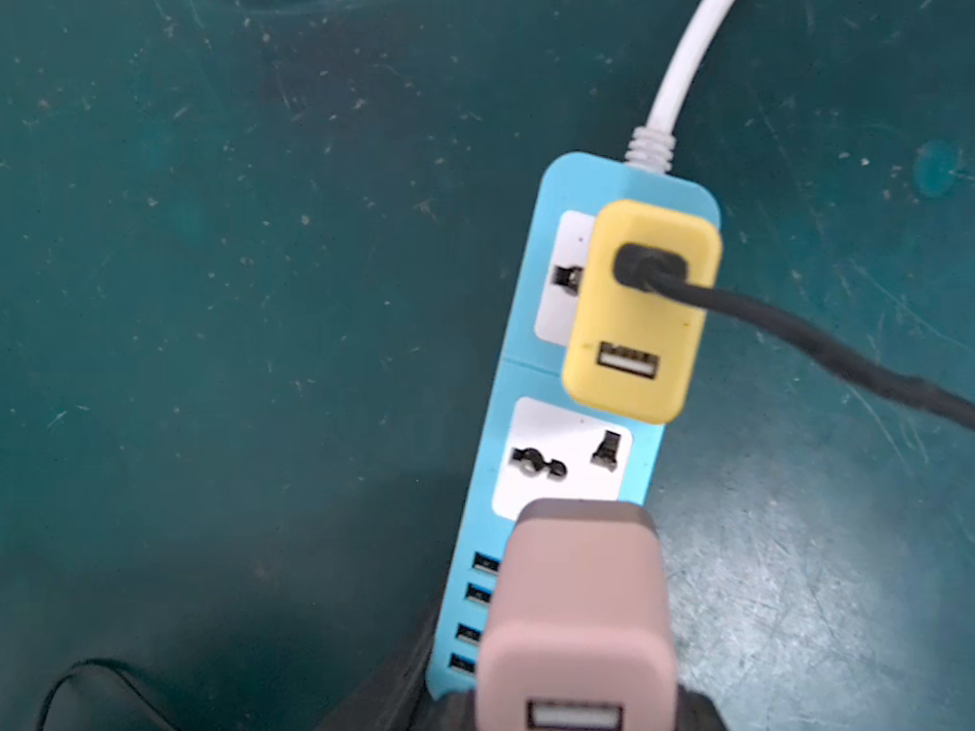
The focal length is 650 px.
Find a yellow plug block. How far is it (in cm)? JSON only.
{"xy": [631, 352], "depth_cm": 13.1}
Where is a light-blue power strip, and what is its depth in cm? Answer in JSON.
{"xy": [560, 448], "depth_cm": 15.4}
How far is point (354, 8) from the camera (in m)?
0.210
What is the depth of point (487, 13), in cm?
20.4
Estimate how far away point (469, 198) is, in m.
0.212
